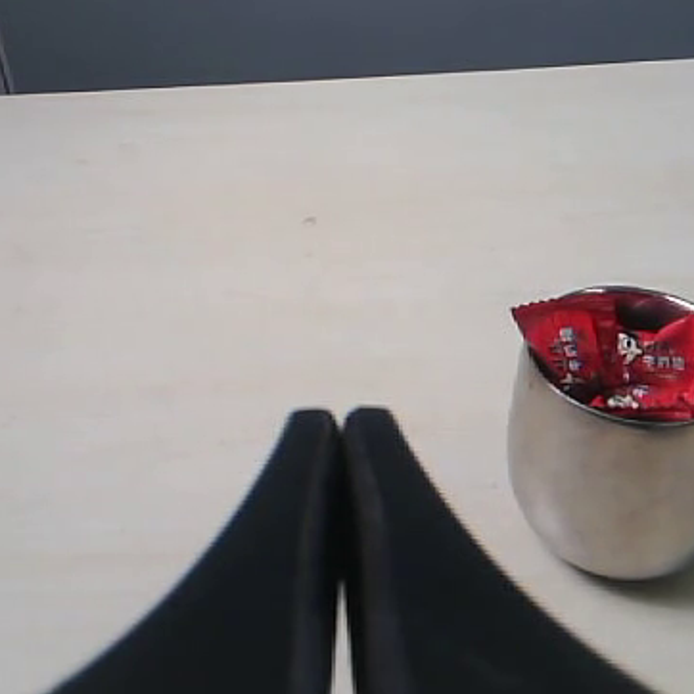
Give the lateral move that would center the gripper on the cup. Answer in cm.
right: 9.1
How far is the cup beyond where the jaws currently end, along the gripper axis in cm?
15.0
